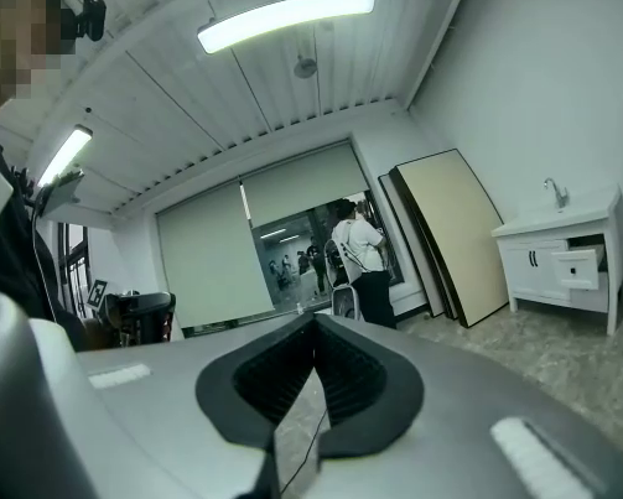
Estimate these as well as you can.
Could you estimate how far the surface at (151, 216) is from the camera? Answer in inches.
108.7 inches, roughly.

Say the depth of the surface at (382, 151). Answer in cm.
Somewhere near 228.1 centimeters.

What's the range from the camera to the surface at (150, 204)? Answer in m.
I'd say 2.699 meters.

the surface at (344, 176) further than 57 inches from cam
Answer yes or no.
Yes

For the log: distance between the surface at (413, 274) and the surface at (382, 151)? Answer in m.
It's about 1.721 meters.

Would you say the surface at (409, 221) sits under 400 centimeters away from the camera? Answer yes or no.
Yes

